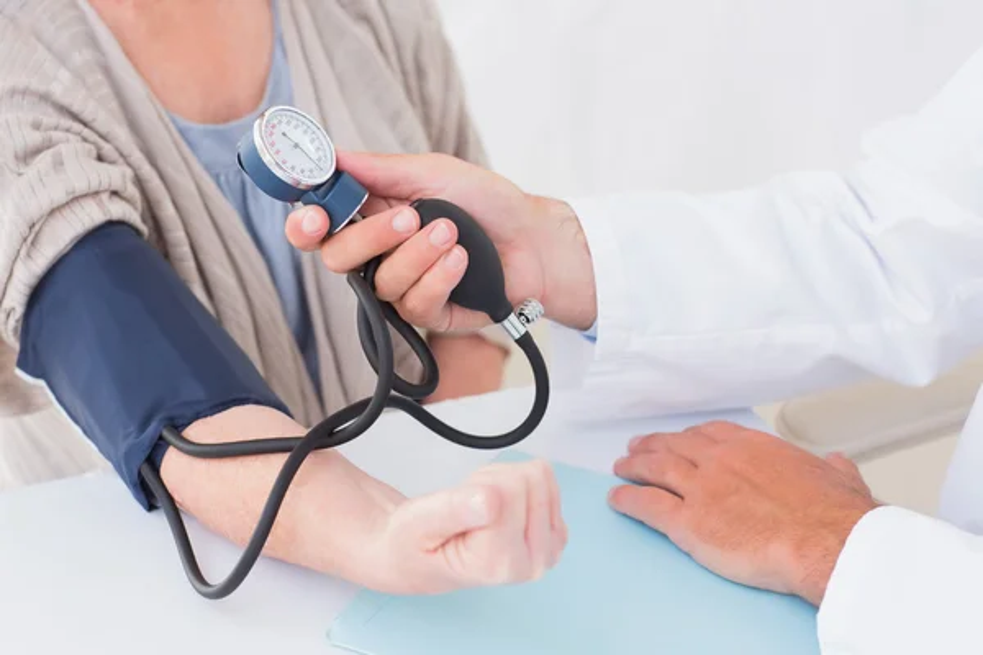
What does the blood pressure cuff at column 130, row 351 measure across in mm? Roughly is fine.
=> around 124 mm
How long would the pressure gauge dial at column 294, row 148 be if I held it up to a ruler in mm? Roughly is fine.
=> around 52 mm
